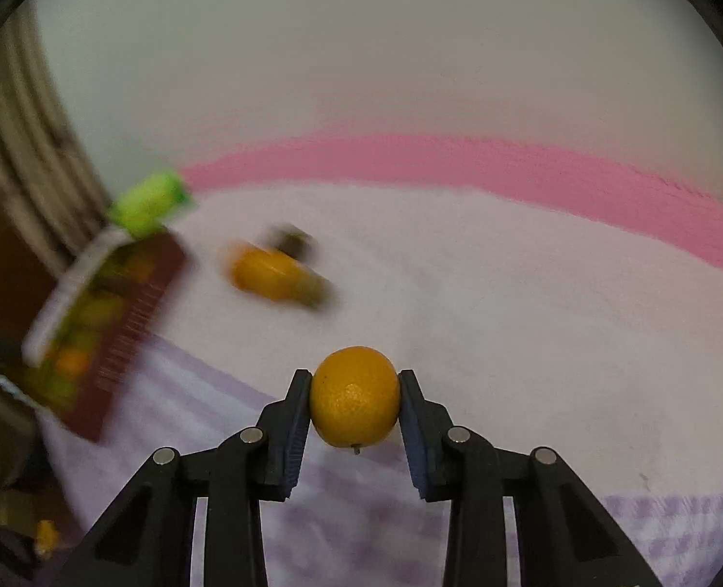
Camera-to-pixel 583,158 range?
A: 13.9 centimeters
B: 29.6 centimeters
C: 62.7 centimeters
D: 133.1 centimeters
B
If you stretched a string from pixel 583,158 straight to pixel 252,381, how long would it be?
A: 219.2 centimeters
B: 46.5 centimeters
C: 101.0 centimeters
D: 21.5 centimeters
B
How far does pixel 493,273 lie from the point of view of this shot?
A: 66.9 centimeters
B: 37.3 centimeters
C: 20.8 centimeters
C
What's the range from the camera to pixel 388,217?
A: 6.0 centimeters
B: 12.9 centimeters
C: 27.7 centimeters
C
Roughly how far is pixel 493,273 from pixel 282,203 in the actual scene?
A: 17.4 centimeters
B: 25.0 centimeters
B
For this image, determine the depth of pixel 477,328.
A: 9.6 centimeters
B: 18.2 centimeters
C: 64.8 centimeters
D: 34.3 centimeters
B
What distance separates pixel 252,381 from the camera?
A: 7.2 centimeters
B: 11.6 centimeters
C: 18.7 centimeters
C
Of the two, pixel 113,169 and pixel 282,203, which one is farther back?
A: pixel 282,203
B: pixel 113,169
B
